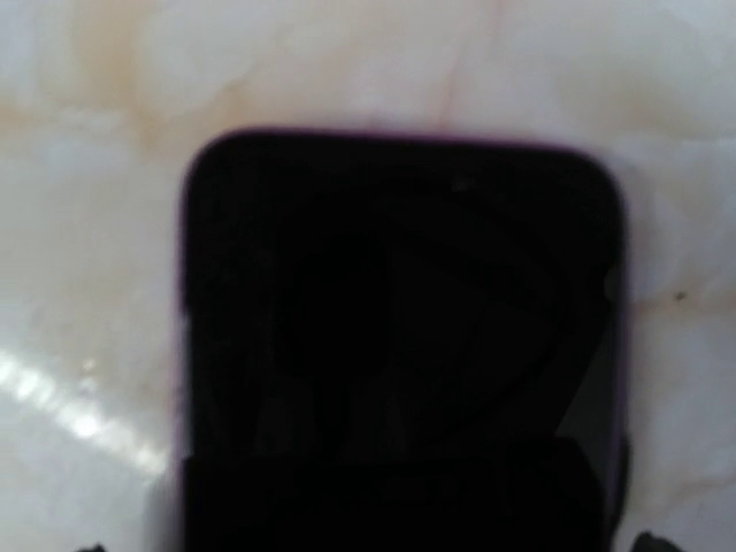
- What depth does the camera see pixel x=286, y=73 at?
- 11.0 cm
- Tell me the distance from the viewpoint to pixel x=512, y=40.
- 11.0 cm
- How far would I have to move to get from pixel x=286, y=73 to pixel x=519, y=121 in a straight line?
- 4.6 cm
- So how far is pixel x=144, y=206 from pixel x=566, y=199?
- 8.0 cm
- How far is pixel x=514, y=22 to pixel x=512, y=40?
- 0.4 cm
- How far is pixel x=514, y=22 from me, looking through this camera?
- 11.0 cm
- Report the depth value at pixel x=566, y=199.
- 10.6 cm
